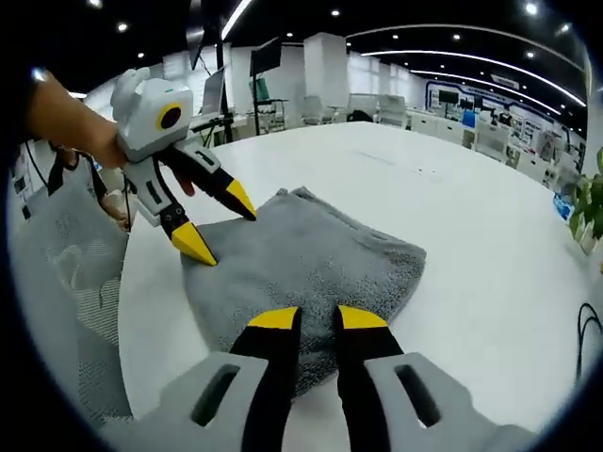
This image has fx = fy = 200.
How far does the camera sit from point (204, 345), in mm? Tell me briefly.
Around 124mm.

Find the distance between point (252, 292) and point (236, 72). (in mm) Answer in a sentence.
They're about 5183mm apart.

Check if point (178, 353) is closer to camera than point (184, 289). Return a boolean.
true

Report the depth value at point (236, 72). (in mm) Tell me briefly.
3470mm or so.

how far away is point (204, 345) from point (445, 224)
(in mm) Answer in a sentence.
It comes to 319mm.

